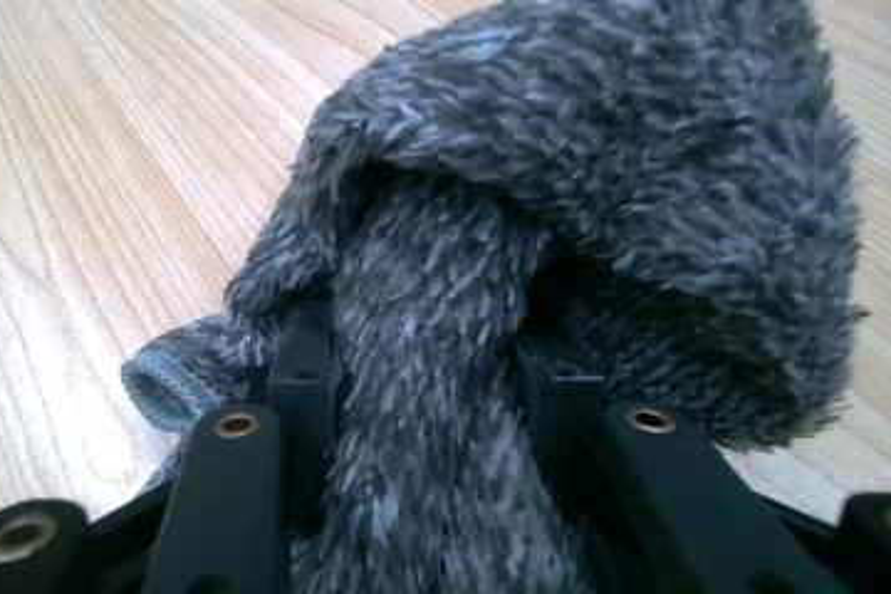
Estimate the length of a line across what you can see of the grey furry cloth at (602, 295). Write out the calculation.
Actual size ≈ 8.9 cm
Opposite edges: (226, 295), (847, 295)
Apparent size = 847 − 226 = 621 px
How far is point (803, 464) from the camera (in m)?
0.103
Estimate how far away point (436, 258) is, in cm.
7.4
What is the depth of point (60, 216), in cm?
13.7
